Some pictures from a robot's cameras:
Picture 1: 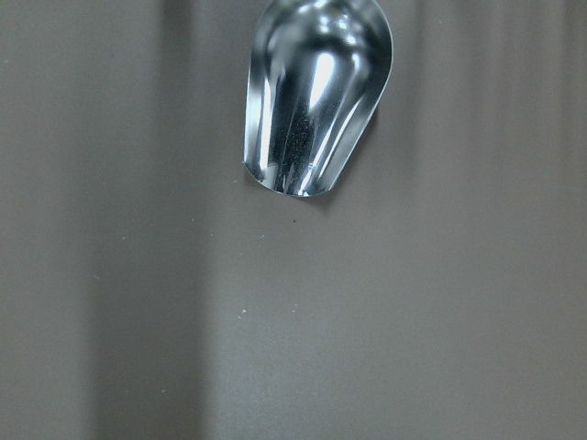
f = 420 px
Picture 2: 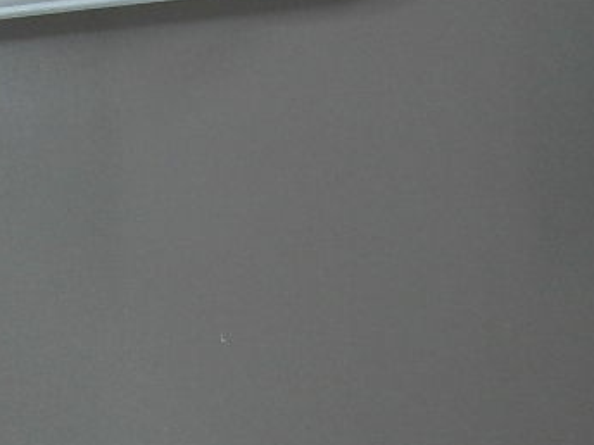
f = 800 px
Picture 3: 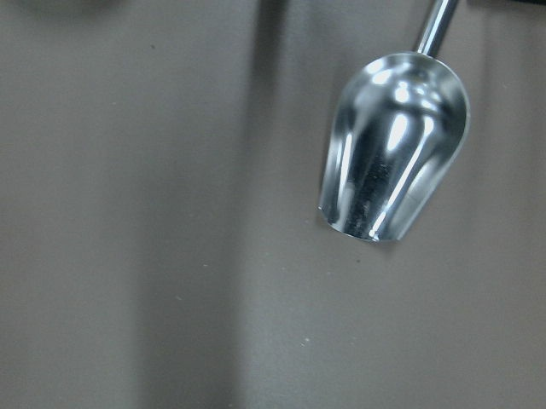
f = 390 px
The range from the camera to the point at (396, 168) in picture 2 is 313mm.
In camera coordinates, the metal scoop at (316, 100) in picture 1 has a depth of 300mm.
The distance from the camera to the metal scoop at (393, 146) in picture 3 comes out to 305mm.
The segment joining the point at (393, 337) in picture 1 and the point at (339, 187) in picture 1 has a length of 126mm.
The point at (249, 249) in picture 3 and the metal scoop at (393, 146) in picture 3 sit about 145mm from each other.
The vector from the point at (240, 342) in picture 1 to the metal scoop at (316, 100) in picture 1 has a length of 191mm.
